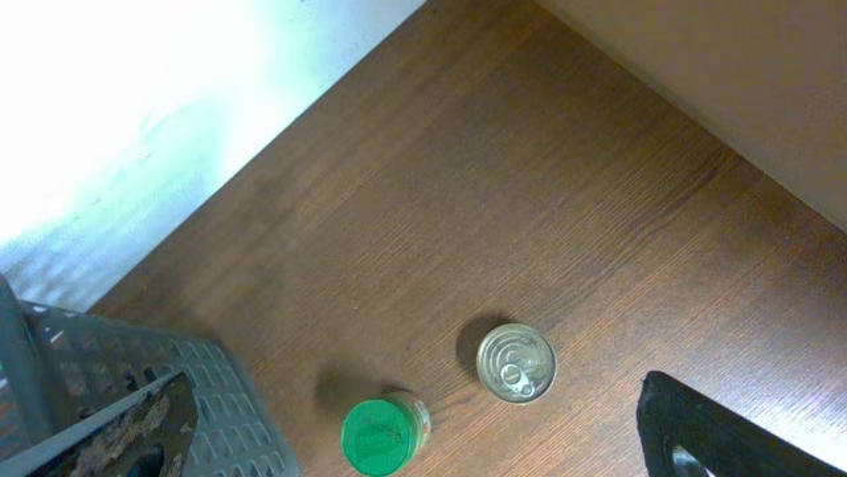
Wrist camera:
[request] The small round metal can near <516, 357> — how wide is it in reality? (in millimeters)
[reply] Something like 75 millimeters.
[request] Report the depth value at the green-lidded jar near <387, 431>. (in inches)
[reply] It's about 14.9 inches away.
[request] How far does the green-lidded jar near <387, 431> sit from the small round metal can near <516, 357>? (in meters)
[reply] My estimate is 0.140 meters.
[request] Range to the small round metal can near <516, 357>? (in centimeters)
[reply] About 41.7 centimeters.
